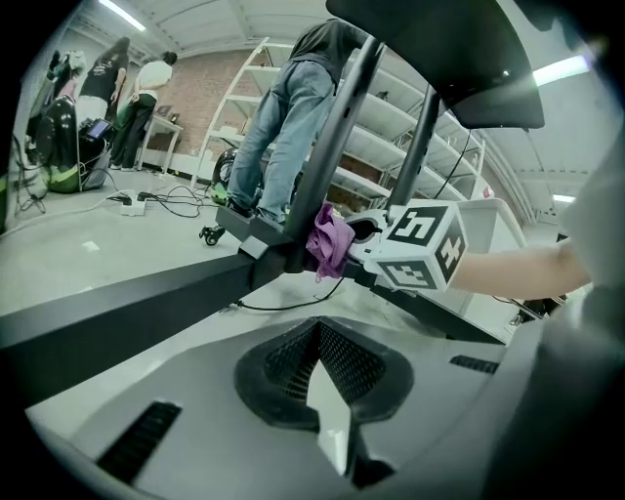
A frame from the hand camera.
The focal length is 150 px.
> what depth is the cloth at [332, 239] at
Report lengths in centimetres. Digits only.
20.4
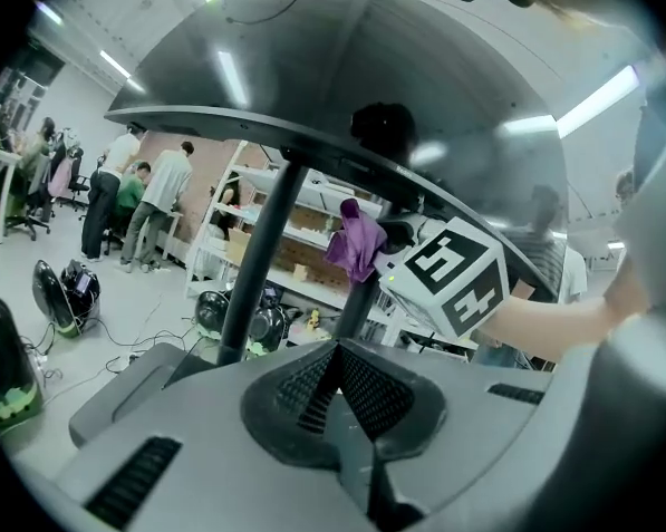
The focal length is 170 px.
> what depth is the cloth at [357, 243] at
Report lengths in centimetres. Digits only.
21.5
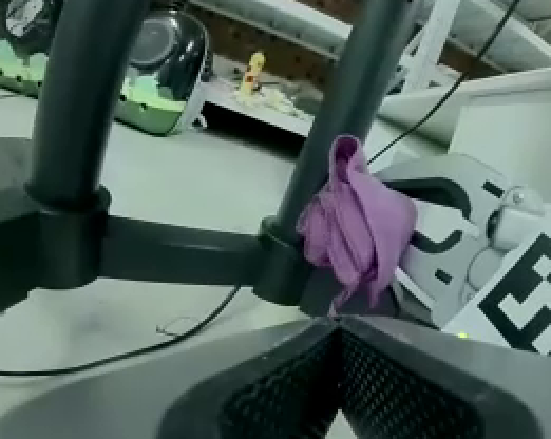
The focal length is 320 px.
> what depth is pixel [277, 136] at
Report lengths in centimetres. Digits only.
164.7
